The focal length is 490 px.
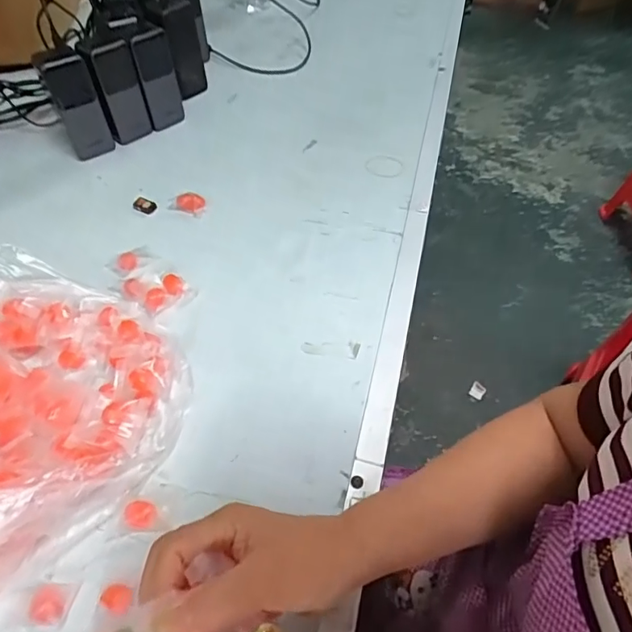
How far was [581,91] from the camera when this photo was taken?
2.44 metres

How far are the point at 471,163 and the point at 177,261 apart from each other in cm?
181.9

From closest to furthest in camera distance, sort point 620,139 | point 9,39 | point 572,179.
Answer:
1. point 9,39
2. point 572,179
3. point 620,139

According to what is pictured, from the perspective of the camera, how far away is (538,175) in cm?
192.7

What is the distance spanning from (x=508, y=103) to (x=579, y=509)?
8.966ft

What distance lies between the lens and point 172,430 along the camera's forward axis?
420 mm

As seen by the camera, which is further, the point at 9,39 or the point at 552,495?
the point at 9,39

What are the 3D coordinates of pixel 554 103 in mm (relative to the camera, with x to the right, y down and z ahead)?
(1180, -1052, 2427)

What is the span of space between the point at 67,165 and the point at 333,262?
0.42 m

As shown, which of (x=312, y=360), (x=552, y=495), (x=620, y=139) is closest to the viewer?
(x=552, y=495)

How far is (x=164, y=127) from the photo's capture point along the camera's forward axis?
73.6cm

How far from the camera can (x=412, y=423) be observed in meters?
1.15

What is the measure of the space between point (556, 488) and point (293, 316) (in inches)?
11.13

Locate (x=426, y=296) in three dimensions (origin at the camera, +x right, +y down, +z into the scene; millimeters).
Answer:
(327, -58, 1447)

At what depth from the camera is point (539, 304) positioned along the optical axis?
1415 millimetres

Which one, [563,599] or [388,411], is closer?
[563,599]

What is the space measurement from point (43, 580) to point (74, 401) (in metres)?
0.13

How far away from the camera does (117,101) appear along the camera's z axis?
0.67m

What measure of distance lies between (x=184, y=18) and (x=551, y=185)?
1.59 meters

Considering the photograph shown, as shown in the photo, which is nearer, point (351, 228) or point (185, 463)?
point (185, 463)

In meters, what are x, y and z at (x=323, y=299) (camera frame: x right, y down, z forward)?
(0.008, -0.018, 0.519)

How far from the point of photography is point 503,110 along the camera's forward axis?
2472mm

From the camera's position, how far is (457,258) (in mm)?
1571
